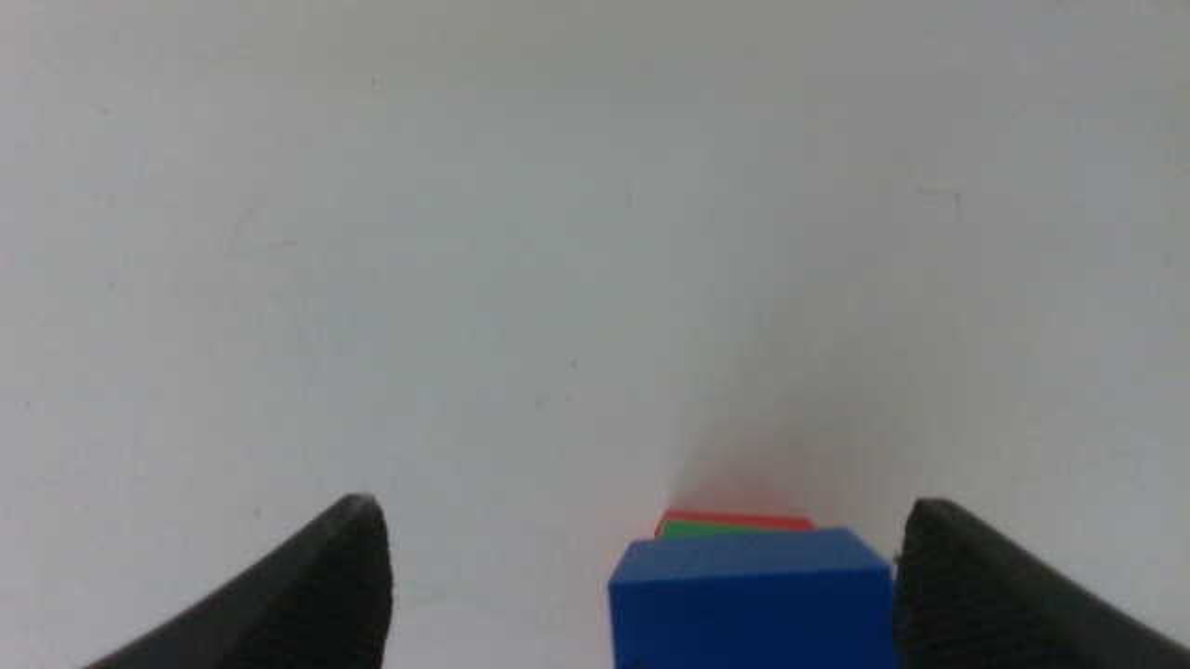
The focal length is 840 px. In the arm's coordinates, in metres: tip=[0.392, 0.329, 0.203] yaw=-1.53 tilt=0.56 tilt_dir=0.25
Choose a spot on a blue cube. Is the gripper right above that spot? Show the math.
Blue cube: at (748, 595)
Going straight down, the gripper lands at: (678, 529)
Error right in the image ≈ 0.018 m
Error up in the image ≈ -0.009 m
Image right, in the arm's axes = (cos(yaw), sin(yaw)) = (cos(-1.53), sin(-1.53)) = (0.041, -0.999)
Image up, in the arm's axes = (-sin(yaw), cos(yaw)) = (0.999, 0.041)
Move = error right * image right + error up * image up = 0.018 * (0.041, -0.999) + (-0.009) * (0.999, 0.041) = (-0.008, -0.018) m
New position = tip + move = (0.392, 0.329) + (-0.008, -0.018) = (0.384, 0.311) m
Length of the move = sqrt((-0.008)^2 + (-0.018)^2) = 0.01970 m
Lined up (within 0.02 m)? 0.01970 < 0.02, so yes
